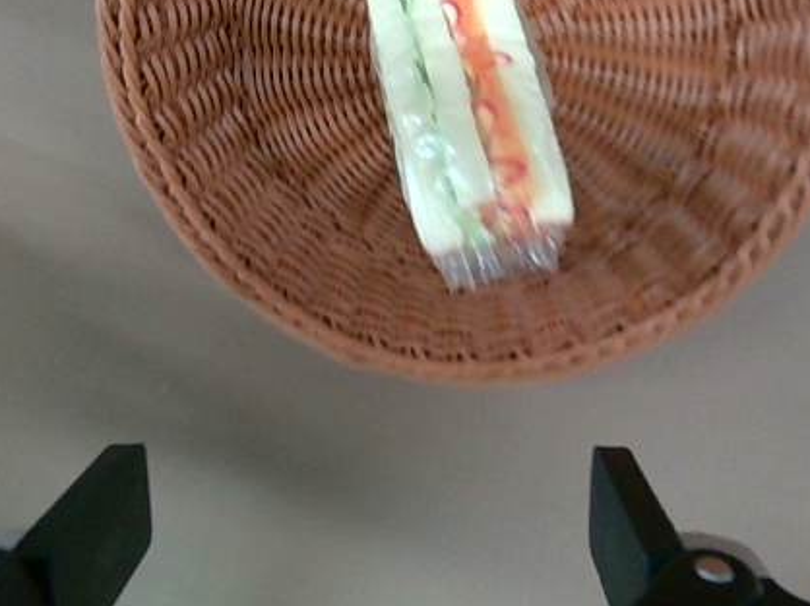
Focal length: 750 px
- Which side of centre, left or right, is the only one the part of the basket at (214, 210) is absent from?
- right
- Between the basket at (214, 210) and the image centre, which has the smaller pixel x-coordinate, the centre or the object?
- the object
